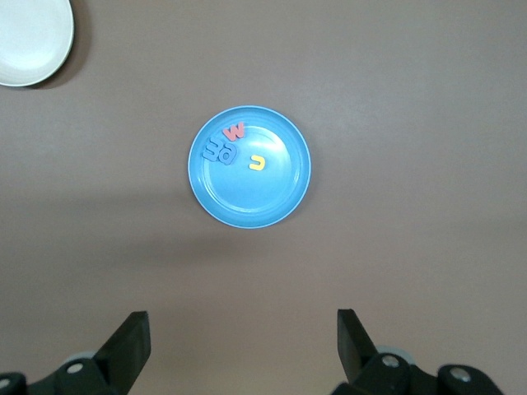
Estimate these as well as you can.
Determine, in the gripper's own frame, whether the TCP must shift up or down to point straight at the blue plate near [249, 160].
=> up
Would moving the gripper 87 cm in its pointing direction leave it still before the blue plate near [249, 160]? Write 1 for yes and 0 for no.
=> 0
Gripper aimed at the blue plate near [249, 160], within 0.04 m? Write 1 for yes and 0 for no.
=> 0
